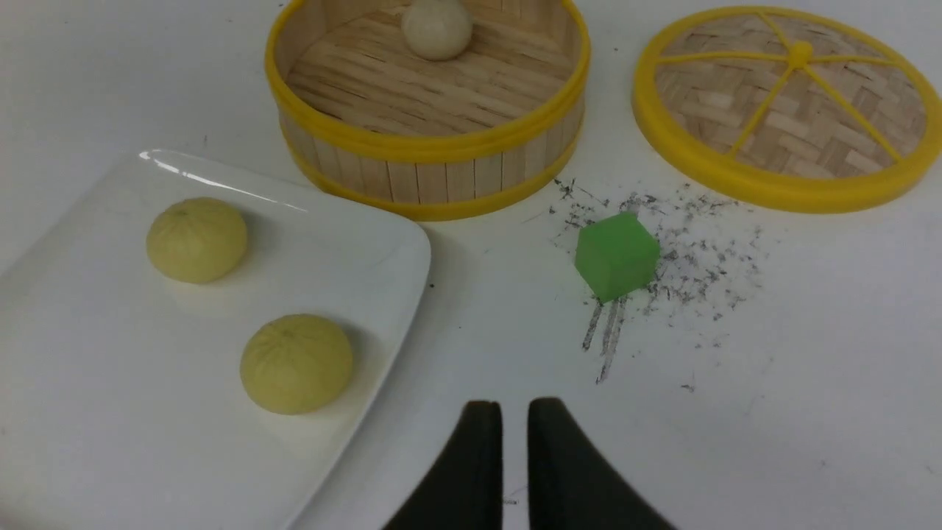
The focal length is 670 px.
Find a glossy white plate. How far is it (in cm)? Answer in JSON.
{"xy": [142, 447], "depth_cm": 34.1}
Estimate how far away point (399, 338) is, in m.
0.359
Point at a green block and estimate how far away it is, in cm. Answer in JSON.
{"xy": [616, 251], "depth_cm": 38.0}
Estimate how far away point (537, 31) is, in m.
0.525
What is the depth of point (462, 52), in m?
0.515
